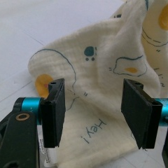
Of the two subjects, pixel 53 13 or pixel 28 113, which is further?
pixel 53 13

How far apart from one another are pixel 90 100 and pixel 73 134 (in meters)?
0.04

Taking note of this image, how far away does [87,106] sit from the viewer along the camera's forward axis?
17.7cm

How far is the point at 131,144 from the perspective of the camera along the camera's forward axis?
0.16m

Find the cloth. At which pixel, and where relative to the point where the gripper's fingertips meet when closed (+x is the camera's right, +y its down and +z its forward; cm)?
(95,129), offset (0.6, 4.0, 4.7)

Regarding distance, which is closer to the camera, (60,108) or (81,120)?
(60,108)

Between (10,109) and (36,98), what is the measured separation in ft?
0.30

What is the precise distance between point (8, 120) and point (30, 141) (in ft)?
0.08

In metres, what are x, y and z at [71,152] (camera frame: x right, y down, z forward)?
(-0.011, 0.064, 0.141)

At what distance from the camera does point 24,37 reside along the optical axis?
0.790ft

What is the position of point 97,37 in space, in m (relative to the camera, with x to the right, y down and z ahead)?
(0.013, -0.047, 0.152)

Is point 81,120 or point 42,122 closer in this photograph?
point 42,122

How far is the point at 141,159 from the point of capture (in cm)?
15.0

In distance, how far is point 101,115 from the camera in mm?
173

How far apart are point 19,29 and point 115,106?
20.6 cm

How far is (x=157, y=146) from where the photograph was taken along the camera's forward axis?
0.535 ft

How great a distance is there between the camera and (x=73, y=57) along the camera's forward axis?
0.524ft

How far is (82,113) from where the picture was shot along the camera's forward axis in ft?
0.56
